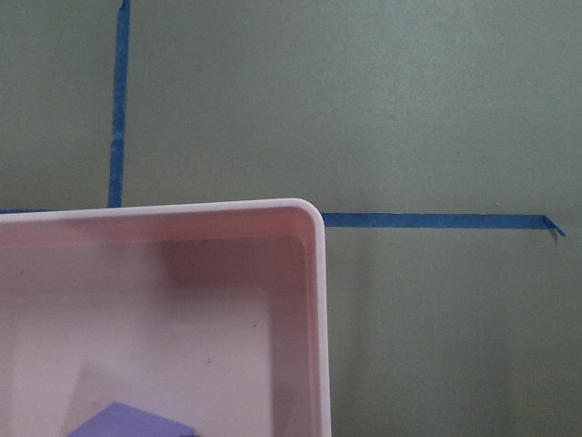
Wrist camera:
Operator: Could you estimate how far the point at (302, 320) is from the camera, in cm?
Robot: 29.5
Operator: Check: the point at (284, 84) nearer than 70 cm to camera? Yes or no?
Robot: yes
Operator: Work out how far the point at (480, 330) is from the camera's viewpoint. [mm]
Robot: 290
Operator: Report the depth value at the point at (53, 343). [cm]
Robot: 30.2
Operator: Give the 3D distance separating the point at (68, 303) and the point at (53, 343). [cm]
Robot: 3.0
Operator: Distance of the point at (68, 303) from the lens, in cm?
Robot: 30.4
